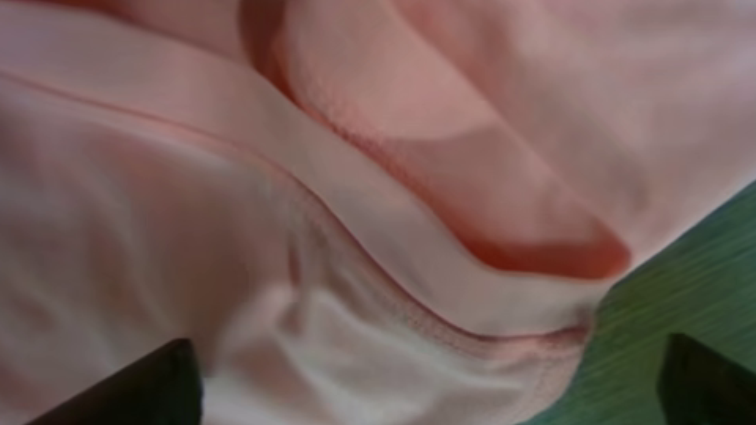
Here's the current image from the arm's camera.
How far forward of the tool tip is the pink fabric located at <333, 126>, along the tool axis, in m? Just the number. 0.021
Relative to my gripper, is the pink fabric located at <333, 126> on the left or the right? left
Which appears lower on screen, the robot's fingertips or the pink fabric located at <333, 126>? the robot's fingertips
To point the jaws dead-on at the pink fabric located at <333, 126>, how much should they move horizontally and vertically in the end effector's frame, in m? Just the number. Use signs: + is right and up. -0.018, 0.039
